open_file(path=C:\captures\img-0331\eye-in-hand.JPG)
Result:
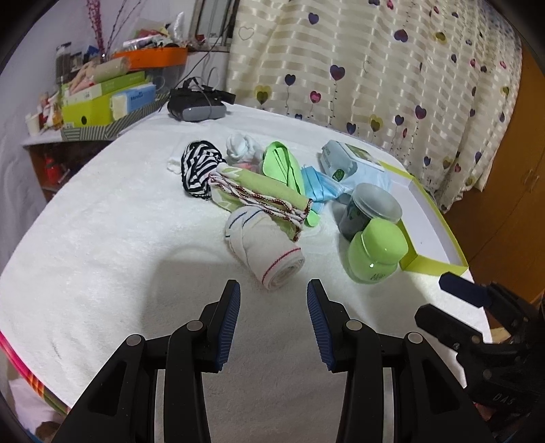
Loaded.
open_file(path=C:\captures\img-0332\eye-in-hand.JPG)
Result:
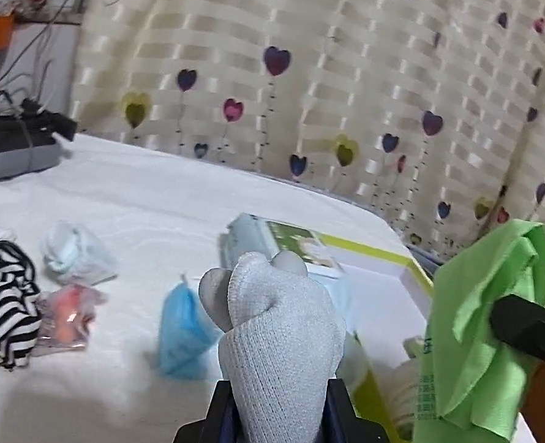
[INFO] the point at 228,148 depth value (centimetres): 82.0
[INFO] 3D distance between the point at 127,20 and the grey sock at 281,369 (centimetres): 68.7
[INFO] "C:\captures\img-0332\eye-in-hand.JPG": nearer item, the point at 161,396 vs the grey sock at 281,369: grey sock at 281,369
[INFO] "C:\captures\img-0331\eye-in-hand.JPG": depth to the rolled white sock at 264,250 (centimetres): 16.8
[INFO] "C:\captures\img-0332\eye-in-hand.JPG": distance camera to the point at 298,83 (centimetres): 75.3
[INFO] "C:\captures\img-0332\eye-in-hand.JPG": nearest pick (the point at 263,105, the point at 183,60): point at 183,60
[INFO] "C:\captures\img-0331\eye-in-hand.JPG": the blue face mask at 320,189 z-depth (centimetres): 25.9
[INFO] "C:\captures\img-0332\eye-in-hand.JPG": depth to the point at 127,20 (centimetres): 57.9
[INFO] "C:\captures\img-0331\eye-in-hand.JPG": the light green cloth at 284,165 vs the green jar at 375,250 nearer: green jar
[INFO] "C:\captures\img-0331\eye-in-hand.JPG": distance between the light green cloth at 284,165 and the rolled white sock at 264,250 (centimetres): 12.7
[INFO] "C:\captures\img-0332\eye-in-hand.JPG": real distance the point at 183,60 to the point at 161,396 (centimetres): 63.2
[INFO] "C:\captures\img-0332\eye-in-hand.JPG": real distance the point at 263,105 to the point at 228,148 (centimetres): 12.2
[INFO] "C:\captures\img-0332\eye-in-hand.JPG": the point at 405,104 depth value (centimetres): 80.7
